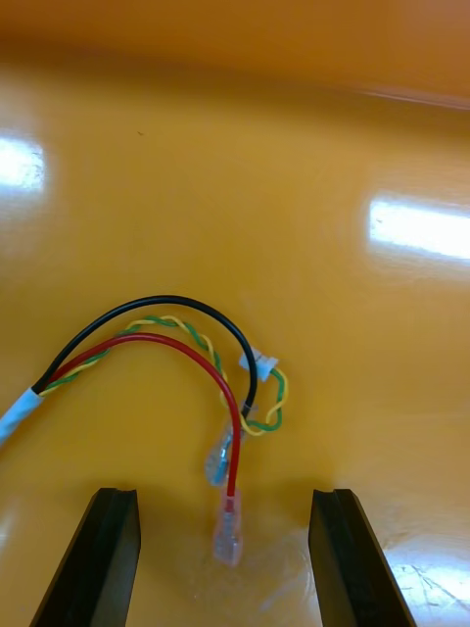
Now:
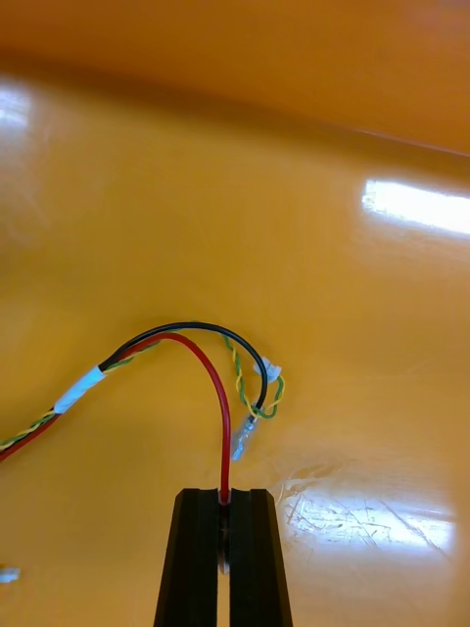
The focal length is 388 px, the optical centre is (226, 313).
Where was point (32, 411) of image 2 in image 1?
out of view
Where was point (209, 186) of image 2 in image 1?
[174, 202]
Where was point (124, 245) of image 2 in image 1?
[70, 284]
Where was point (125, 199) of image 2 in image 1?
[68, 225]
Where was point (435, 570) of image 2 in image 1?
out of view
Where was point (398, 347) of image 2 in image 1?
[439, 396]
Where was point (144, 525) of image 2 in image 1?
out of view
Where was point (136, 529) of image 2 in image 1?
out of view
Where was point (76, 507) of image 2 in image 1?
out of view
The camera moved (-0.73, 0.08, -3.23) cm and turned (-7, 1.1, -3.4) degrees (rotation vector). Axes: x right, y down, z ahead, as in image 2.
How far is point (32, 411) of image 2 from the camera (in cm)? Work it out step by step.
Match in image 1: out of view, so can't triangulate
Estimated depth: about 14.2 cm
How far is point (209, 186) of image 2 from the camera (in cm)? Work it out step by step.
Match in image 1: (174, 202)
Lens distortion: small
Without the rotation = (174, 202) rotated by (7, -1.1, 3.4) degrees = (172, 145)
Shift in y = 145 - 186 = -41 px
Pixels from centre = 145 - 313 = -168 px
Depth = (focal length * move down - pixels from centre * move ahead) / shift = (388 * 0.08 - (-168) * (-3.23)) / (-41) = (31.04 - 542.64) / (-41) = -511.6 / (-41) = 12.5 cm
